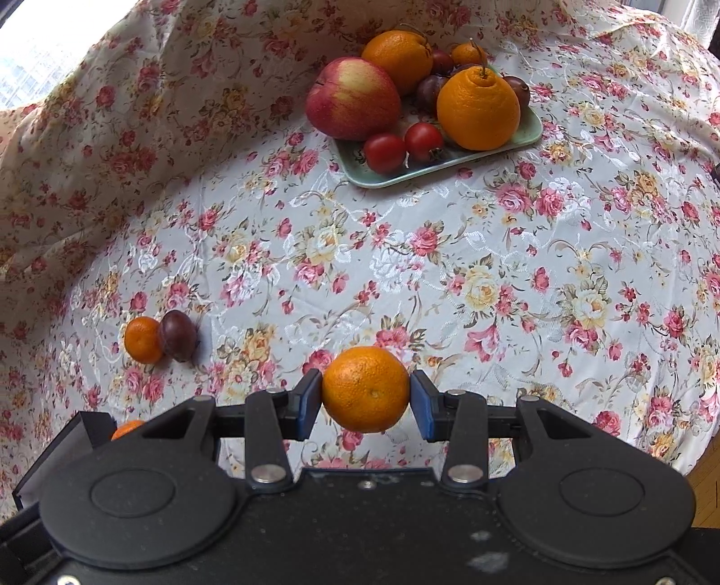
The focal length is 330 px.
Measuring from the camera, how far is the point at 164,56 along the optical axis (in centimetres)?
19.2

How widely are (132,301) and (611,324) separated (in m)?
0.412

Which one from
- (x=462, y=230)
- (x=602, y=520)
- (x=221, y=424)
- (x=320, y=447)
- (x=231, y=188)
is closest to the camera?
(x=602, y=520)

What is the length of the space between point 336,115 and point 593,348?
24.8 centimetres

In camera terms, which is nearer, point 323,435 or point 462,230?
point 323,435

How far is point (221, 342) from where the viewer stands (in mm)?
241

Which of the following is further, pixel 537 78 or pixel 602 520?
pixel 537 78

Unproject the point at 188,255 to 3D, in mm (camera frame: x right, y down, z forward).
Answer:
(-164, -36, 271)

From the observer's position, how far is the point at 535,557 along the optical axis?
0.112 ft

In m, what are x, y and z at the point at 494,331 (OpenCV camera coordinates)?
(0.082, 0.024, 0.209)

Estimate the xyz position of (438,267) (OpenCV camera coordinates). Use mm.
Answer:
(48, -19, 228)

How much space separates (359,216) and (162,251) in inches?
7.69

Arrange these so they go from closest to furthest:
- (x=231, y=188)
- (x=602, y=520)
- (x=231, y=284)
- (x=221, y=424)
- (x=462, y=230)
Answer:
1. (x=602, y=520)
2. (x=221, y=424)
3. (x=462, y=230)
4. (x=231, y=284)
5. (x=231, y=188)

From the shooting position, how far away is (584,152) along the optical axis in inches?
9.17

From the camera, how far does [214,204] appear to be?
28.3cm

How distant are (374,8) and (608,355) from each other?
0.352 meters

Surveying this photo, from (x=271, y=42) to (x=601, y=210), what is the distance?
0.312m

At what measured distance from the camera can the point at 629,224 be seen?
0.209 meters

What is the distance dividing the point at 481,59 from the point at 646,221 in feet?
0.698

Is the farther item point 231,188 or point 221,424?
point 231,188

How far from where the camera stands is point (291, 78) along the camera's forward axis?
269 mm

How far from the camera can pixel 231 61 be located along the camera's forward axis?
0.228 metres

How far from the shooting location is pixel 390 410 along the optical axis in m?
0.119
